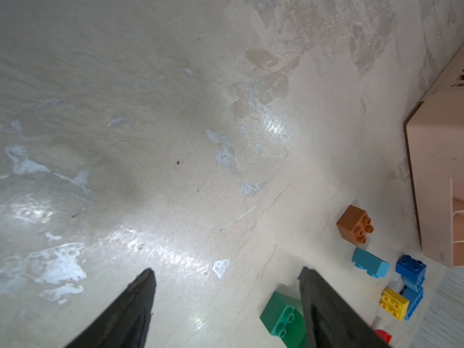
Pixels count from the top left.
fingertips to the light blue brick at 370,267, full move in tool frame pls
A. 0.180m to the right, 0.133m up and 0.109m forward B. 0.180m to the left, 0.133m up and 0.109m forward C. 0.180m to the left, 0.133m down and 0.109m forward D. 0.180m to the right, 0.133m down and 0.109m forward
D. 0.180m to the right, 0.133m down and 0.109m forward
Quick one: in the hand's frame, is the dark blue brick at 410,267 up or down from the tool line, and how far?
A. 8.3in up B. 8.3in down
B. 8.3in down
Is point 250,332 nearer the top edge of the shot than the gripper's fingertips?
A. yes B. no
B. no
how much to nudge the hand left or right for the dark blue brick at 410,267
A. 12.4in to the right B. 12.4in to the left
A. 12.4in to the right
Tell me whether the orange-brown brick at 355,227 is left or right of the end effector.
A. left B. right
B. right
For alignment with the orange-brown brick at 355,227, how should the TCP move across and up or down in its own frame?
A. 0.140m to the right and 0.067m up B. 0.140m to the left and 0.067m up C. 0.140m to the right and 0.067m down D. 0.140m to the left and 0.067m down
C. 0.140m to the right and 0.067m down
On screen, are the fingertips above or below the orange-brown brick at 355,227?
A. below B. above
A. below
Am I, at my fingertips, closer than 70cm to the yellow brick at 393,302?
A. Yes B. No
A. Yes
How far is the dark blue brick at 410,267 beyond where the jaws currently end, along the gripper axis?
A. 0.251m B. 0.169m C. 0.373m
B. 0.169m
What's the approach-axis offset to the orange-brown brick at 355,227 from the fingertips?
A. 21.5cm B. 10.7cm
B. 10.7cm
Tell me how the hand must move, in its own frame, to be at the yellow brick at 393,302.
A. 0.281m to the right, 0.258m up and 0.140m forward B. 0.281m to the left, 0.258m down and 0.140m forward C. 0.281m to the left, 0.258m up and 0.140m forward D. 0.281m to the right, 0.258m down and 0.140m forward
D. 0.281m to the right, 0.258m down and 0.140m forward
